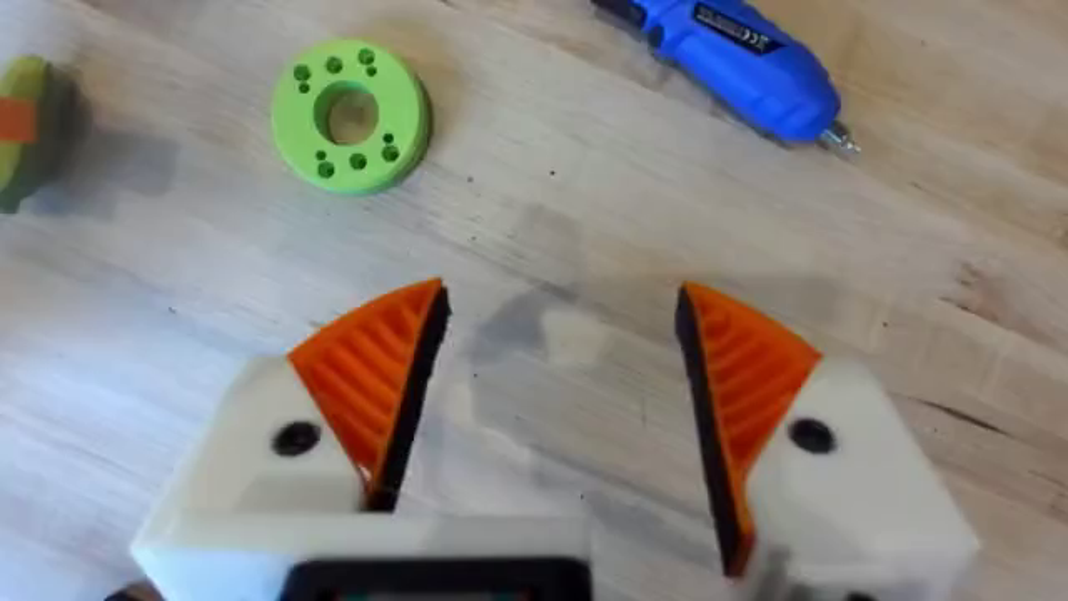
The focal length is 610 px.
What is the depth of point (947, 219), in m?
0.361
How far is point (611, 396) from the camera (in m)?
0.365
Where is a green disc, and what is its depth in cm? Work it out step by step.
Position in the image: (346, 69)
Edges: (272, 116), (429, 116)
Apparent span = 429 − 272 = 157 px
Actual span ≈ 9.0 cm
Depth = focal length × actual span ÷ apparent span = 610 × 9.0 ÷ 157 = 35.0 cm
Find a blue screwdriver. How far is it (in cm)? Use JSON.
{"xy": [765, 75], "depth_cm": 32.3}
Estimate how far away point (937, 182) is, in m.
0.361
